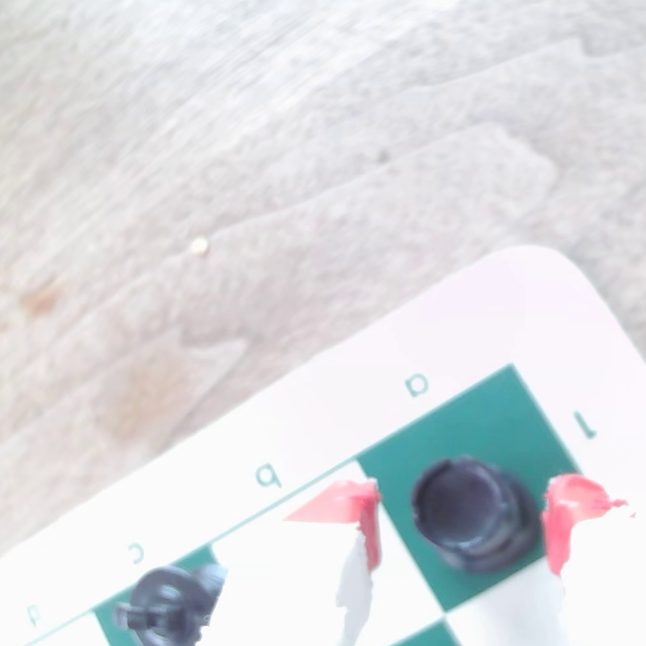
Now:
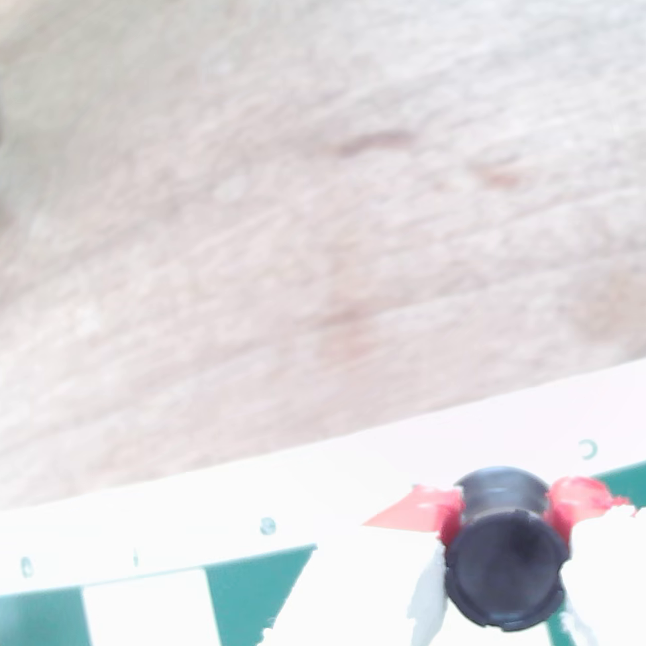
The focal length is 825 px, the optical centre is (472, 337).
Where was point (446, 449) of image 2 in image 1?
[40, 571]
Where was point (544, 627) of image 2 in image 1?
out of view
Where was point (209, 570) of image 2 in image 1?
out of view
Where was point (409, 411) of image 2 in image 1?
[13, 542]
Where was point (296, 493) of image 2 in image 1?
out of view
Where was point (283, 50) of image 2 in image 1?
out of view
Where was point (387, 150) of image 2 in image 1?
out of view
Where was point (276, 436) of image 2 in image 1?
out of view
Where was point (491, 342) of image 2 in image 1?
[53, 466]
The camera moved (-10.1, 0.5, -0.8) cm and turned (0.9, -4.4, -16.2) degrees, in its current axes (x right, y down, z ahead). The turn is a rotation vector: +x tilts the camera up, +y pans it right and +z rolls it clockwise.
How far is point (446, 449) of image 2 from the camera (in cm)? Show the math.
Same point in image 1: (40, 571)
Lens distortion: too large to triangulate
Depth by eye ≈ 18.5 cm
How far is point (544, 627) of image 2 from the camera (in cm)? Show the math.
Same point in image 1: out of view, so can't triangulate
Depth by eye ≈ 16.8 cm
